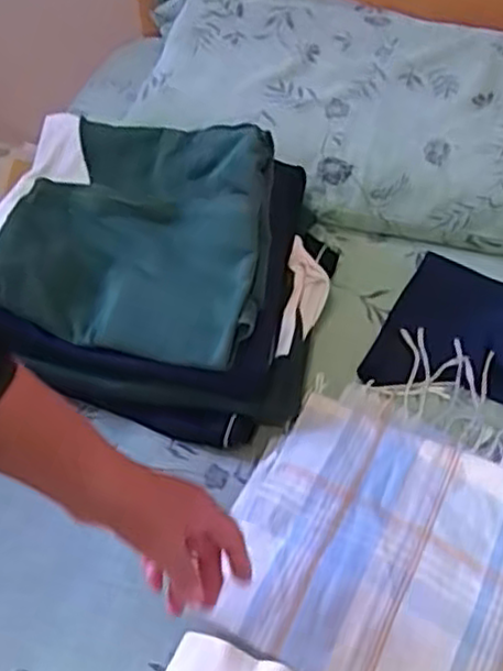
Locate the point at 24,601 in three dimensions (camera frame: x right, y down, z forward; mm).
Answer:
(-185, 219, 659)

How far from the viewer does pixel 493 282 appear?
32.85 inches

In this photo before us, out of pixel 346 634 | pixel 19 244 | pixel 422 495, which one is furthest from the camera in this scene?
pixel 19 244

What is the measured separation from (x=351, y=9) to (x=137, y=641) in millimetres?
763

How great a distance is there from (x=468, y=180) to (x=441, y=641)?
1.586 feet

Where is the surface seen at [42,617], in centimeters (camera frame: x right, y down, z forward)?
(-16.8, 23.0, 65.0)

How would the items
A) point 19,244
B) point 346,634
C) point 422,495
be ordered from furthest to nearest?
point 19,244, point 422,495, point 346,634

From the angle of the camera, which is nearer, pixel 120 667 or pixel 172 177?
pixel 120 667

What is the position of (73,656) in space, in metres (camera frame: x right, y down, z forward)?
(-0.139, 0.254, 0.629)

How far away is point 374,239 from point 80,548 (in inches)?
17.91

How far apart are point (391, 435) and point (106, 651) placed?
297 millimetres

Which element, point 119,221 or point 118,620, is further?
point 119,221

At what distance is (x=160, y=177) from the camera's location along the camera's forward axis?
0.768m

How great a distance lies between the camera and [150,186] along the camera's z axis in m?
0.763

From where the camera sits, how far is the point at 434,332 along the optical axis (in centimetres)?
77.2

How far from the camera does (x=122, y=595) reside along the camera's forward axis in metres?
0.650

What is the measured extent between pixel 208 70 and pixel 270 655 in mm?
643

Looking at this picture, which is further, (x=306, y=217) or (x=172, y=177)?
(x=306, y=217)

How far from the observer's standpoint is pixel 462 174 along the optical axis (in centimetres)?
81.8

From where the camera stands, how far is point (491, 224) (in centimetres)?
83.3

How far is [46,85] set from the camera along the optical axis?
138.8 centimetres

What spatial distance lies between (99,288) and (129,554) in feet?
0.785

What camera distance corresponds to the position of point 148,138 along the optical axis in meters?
0.791
